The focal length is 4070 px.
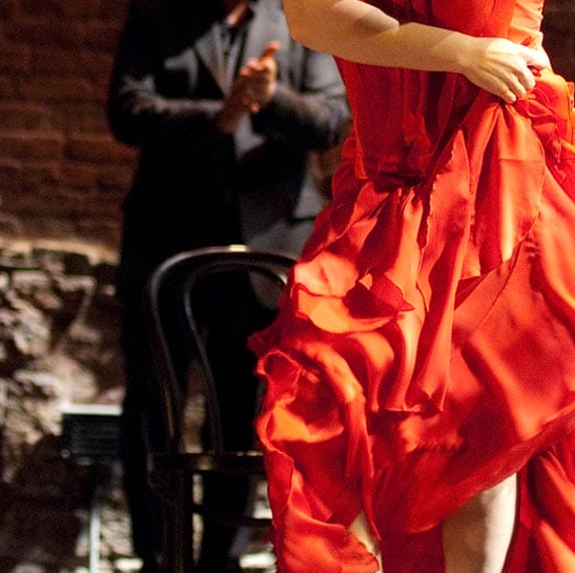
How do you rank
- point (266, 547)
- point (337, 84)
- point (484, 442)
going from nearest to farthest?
point (484, 442), point (337, 84), point (266, 547)

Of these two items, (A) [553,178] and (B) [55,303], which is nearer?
(A) [553,178]

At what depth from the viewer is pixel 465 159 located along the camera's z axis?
4.86 meters

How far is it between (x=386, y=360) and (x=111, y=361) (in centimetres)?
667

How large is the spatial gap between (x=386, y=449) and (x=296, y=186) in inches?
187

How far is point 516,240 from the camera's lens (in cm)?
480

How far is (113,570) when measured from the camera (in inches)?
440

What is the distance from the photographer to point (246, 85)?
8.91 m

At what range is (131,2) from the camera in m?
9.62

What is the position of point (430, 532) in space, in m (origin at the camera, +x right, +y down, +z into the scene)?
(0.18, 0.31, 5.11)

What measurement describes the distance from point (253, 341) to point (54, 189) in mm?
6345

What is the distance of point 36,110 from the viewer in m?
11.4

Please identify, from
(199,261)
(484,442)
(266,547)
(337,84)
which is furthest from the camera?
(266,547)

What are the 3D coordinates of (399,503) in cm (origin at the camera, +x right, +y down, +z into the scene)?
(13, 25, 476)

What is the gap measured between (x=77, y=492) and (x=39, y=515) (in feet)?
0.40

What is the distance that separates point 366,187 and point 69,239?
6.45m

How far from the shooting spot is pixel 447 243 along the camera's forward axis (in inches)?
189

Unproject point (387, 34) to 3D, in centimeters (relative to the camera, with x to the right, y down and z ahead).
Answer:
(12, -30, 477)

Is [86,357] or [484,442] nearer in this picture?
[484,442]

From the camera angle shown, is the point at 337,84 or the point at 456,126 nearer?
the point at 456,126

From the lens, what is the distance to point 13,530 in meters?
11.2

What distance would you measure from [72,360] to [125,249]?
5.63 ft

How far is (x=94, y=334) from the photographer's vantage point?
1136 cm
